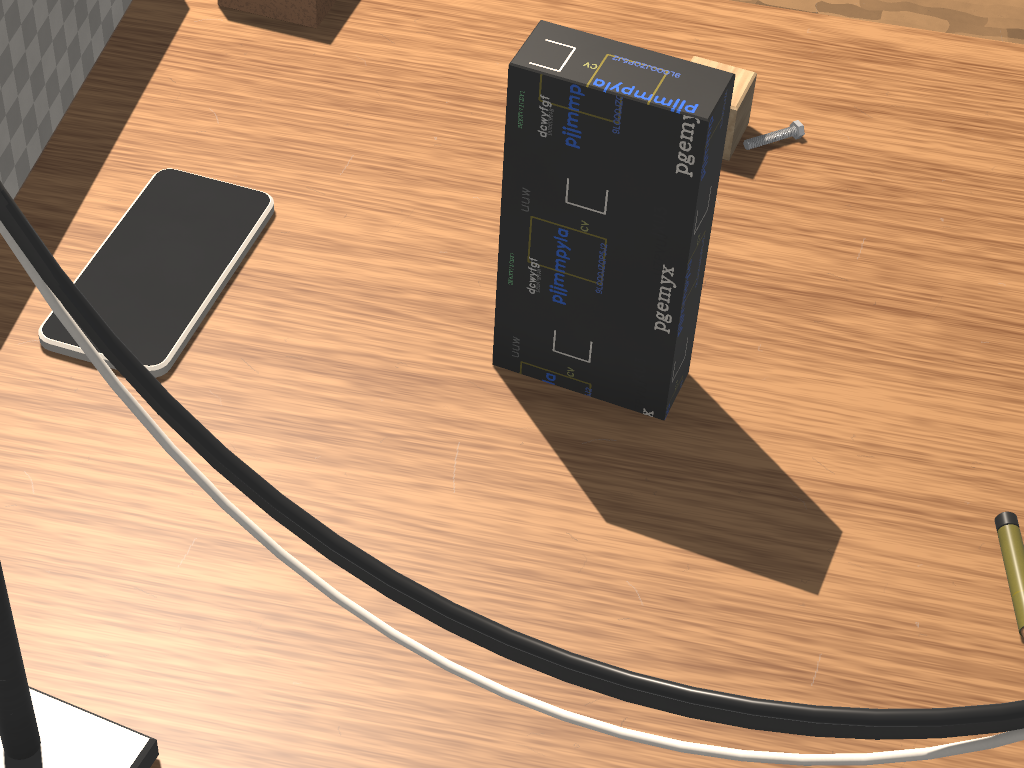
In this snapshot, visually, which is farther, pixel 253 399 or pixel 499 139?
pixel 499 139

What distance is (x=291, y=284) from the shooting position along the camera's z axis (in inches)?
39.68

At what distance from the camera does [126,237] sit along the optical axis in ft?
3.33

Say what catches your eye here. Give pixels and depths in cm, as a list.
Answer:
- phone [165,265]: 100.2 cm
- box [606,214]: 87.6 cm

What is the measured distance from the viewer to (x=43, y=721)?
2.605ft

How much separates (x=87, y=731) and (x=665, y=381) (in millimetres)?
319

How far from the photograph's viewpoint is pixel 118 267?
999mm

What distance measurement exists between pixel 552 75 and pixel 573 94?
0.01m

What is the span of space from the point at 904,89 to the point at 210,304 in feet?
1.45

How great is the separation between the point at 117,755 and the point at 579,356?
0.30 metres

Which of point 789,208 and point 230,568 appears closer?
point 230,568

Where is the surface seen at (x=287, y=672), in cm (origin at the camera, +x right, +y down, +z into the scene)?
(-9.7, 12.5, 83.5)

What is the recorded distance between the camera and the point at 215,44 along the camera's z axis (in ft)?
3.78

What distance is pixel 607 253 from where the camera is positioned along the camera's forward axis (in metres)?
0.89

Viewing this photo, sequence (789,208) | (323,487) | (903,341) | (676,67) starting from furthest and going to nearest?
(789,208)
(903,341)
(323,487)
(676,67)

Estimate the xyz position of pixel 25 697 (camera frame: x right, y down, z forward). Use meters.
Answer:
(-0.191, 0.123, 0.758)

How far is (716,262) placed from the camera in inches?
40.77

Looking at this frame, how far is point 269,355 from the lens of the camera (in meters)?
0.97
